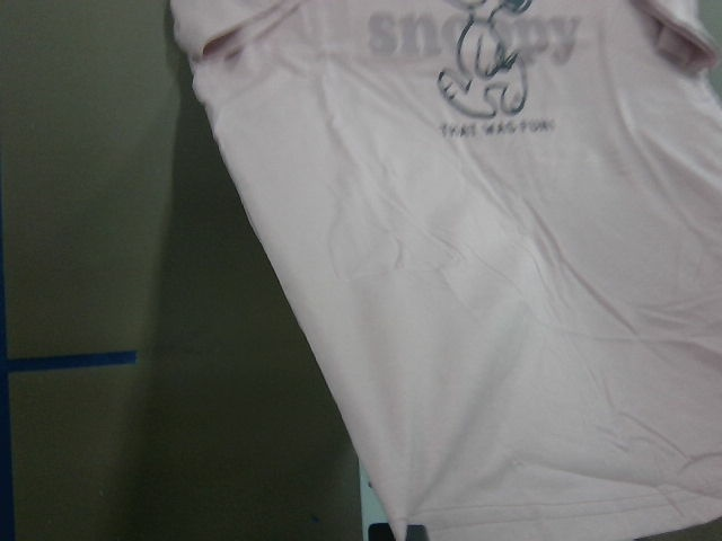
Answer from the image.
point (134,473) depth value = 37.7 centimetres
measured distance point (415,230) to point (436,173) = 5.9 centimetres
point (123,160) distance to camera = 37.5 centimetres
point (43,34) observed depth = 36.2 centimetres
depth to point (9,345) = 35.5 centimetres
